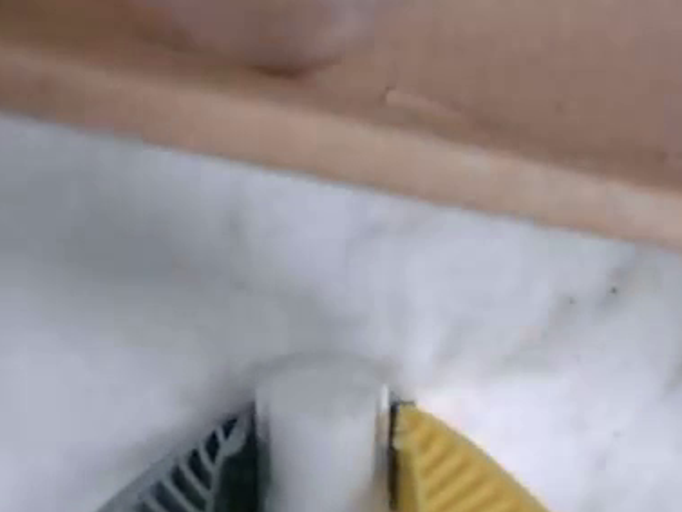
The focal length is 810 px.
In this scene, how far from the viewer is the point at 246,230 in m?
0.116

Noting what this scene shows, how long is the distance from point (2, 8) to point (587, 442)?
10.4 centimetres

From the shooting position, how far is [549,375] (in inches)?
4.85

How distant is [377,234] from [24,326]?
0.052 meters

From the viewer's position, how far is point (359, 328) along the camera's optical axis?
12.0 cm

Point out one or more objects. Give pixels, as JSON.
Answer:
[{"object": "cardboard box", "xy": [527, 189]}]

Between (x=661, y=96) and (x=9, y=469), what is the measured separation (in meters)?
0.108

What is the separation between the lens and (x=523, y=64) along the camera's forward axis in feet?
0.379

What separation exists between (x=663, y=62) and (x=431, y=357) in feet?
0.174

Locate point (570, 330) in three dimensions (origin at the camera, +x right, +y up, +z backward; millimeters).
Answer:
(35, -11, -122)

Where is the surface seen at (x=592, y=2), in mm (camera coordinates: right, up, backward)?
(35, 35, -115)

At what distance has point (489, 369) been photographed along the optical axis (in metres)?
0.122

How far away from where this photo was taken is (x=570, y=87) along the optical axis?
11.6 cm

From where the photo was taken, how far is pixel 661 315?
122 mm

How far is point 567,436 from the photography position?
125 millimetres
